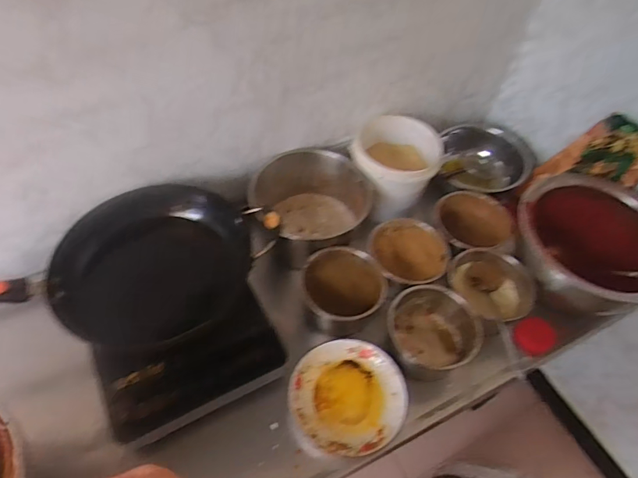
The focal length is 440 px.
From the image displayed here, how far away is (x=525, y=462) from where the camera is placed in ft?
4.742

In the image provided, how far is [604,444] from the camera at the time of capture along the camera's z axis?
4.128 ft

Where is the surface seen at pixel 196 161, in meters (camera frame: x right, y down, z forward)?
(-0.227, -0.143, 0.821)

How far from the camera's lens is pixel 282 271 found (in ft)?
3.423

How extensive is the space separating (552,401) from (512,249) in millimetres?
753

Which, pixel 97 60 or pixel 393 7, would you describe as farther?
pixel 393 7

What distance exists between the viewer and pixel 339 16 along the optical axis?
75.7 cm

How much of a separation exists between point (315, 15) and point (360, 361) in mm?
592

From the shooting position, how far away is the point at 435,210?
0.938m

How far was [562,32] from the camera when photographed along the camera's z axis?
3.124 feet

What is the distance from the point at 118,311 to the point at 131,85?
360mm

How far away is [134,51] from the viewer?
24.74 inches

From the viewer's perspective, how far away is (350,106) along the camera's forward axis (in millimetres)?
918

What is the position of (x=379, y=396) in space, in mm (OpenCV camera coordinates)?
(102, 265, 748)

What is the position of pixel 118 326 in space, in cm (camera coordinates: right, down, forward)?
(-32.5, 14.2, 71.8)

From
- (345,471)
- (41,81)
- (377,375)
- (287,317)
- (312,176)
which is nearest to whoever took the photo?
(41,81)

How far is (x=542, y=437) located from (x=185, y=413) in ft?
4.020

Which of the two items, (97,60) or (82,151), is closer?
(97,60)

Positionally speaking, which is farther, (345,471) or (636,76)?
(636,76)

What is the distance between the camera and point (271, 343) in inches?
29.15

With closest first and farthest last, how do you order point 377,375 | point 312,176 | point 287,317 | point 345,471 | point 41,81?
point 41,81 < point 345,471 < point 377,375 < point 312,176 < point 287,317

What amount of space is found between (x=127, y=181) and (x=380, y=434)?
2.003 feet

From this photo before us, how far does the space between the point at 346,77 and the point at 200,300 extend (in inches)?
19.71
